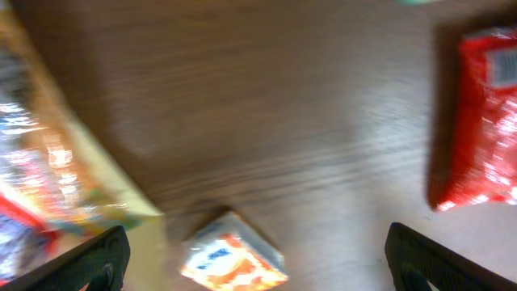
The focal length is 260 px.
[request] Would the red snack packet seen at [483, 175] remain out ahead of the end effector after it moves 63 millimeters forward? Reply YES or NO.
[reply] YES
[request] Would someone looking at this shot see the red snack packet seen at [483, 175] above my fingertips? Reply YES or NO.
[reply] YES.
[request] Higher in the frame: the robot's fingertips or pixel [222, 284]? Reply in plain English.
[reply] The robot's fingertips are higher in the frame.
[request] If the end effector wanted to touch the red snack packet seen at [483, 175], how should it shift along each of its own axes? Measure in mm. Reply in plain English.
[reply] Go 172 millimeters to the right, 35 millimeters down and 98 millimeters forward.
